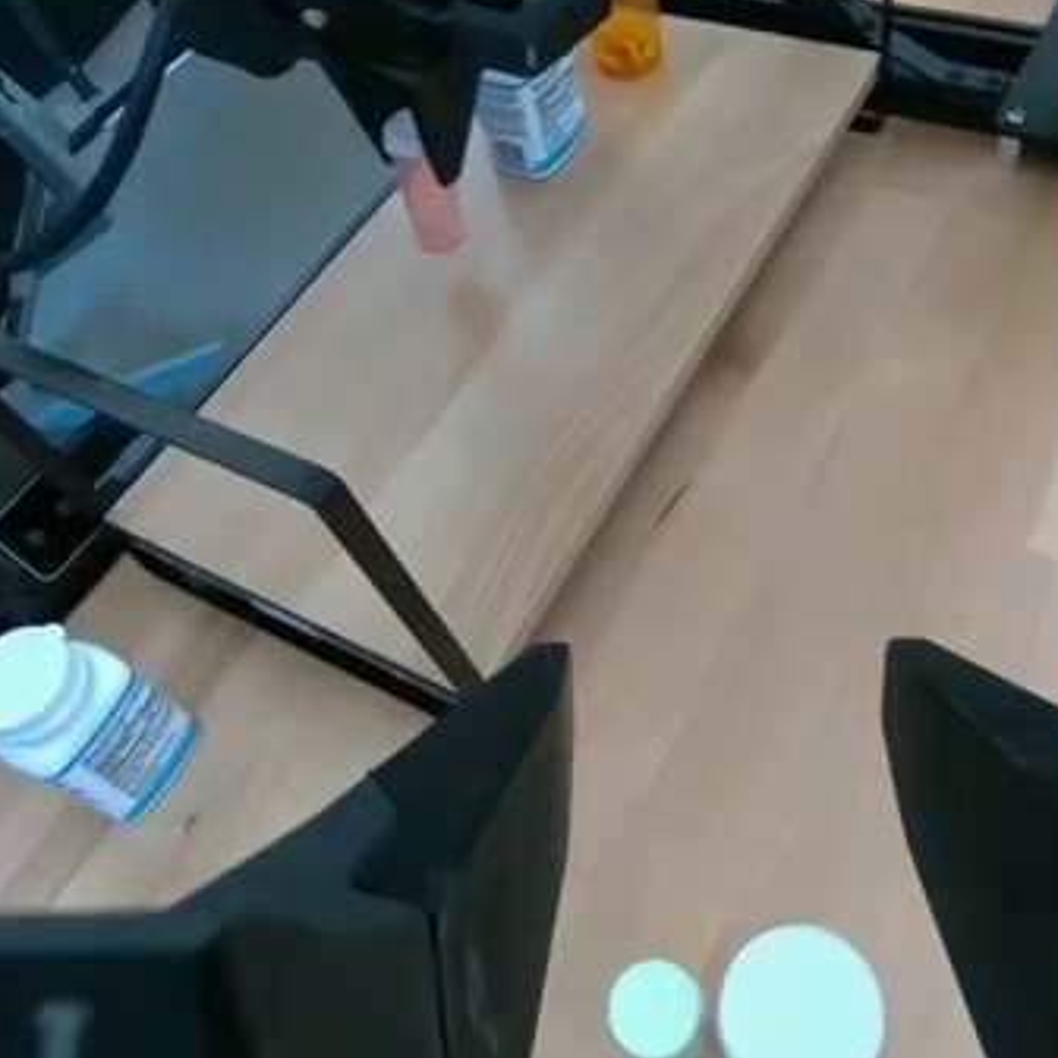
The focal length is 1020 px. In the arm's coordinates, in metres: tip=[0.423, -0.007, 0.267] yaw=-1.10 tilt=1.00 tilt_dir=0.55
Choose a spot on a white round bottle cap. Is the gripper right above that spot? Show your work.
White round bottle cap: pixel (798, 993)
Spot straight below the gripper: (779, 1034)
Gap right in the image ≈ 0.006 m
Gap up in the image ≈ 0.010 m
Image right, in the arm's axes = (cos(yaw), sin(yaw)) = (cos(-1.10), sin(-1.10)) = (0.454, -0.891)
Image up, in the arm's axes = (-sin(yaw), cos(yaw)) = (0.891, 0.454)
Move = gap right × image right + gap up × image up = 0.006 × (0.454, -0.891) + 0.010 × (0.891, 0.454) = (0.012, -0.001) m
Goal = tip + move = (0.423, -0.007) + (0.012, -0.001) = (0.435, -0.008) m
Distance to move = √(0.012² + (-0.001)²) = 0.012 m
Lined up (within 0.02 m)? 0.012 < 0.02, so yes
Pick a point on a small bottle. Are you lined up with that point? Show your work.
Small bottle: pixel (77, 722)
Spot straight below the gripper: (779, 1034)
Gap right in the image ≈ -0.243 m
Gap up in the image ≈ 0.105 m
Image right, in the arm's axes = (cos(yaw), sin(yaw)) = (cos(-1.10), sin(-1.10)) = (0.454, -0.891)
Image up, in the arm's axes = (-sin(yaw), cos(yaw)) = (0.891, 0.454)
Move = gap right × image right + gap up × image up = -0.243 × (0.454, -0.891) + 0.105 × (0.891, 0.454) = (-0.017, 0.264) m
Goal = tip + move = (0.423, -0.007) + (-0.017, 0.264) = (0.406, 0.257) m
Distance to move = √((-0.017)² + 0.264²) = 0.265 m
Lined up (within 0.02 m)? 0.265 ≥ 0.02, so no
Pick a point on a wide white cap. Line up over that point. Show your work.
Wide white cap: pixel (14, 681)
Spot straight below the gripper: (779, 1034)
Gap right in the image ≈ -0.256 m
Gap up in the image ≈ 0.112 m
Image right, in the arm's axes = (cos(yaw), sin(yaw)) = (cos(-1.10), sin(-1.10)) = (0.454, -0.891)
Image up, in the arm's axes = (-sin(yaw), cos(yaw)) = (0.891, 0.454)
Move = gap right × image right + gap up × image up = -0.256 × (0.454, -0.891) + 0.112 × (0.891, 0.454) = (-0.016, 0.279) m
Goal = tip + move = (0.423, -0.007) + (-0.016, 0.279) = (0.407, 0.272) m
Distance to move = √((-0.016)² + 0.279²) = 0.279 m
Already lined up (within 0.02 m)? 0.279 ≥ 0.02, so no
